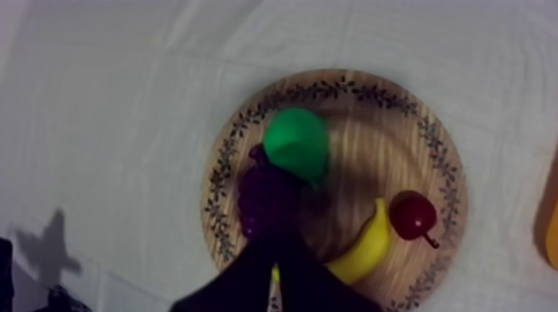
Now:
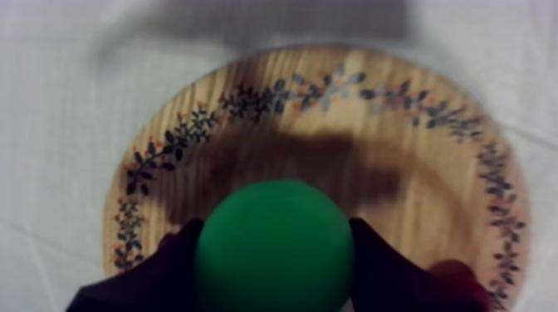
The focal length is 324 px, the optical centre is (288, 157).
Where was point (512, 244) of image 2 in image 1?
[450, 182]
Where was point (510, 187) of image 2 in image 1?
[441, 143]
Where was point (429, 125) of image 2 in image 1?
[387, 107]
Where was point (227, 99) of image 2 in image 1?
[290, 90]
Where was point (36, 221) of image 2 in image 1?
[157, 158]
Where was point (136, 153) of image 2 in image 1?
[239, 114]
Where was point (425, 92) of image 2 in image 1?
[385, 90]
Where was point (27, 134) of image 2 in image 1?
[166, 104]
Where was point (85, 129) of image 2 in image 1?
[208, 104]
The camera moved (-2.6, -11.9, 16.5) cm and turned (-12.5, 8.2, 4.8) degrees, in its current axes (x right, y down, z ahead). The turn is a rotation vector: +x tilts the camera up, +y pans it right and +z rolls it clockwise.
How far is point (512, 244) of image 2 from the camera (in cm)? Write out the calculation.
Match in image 1: (450, 182)
Lens distortion: too large to triangulate
Depth ≈ 17.9 cm
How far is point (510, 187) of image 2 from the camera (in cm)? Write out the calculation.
Match in image 1: (441, 143)
Lens distortion: too large to triangulate
Depth ≈ 17.1 cm
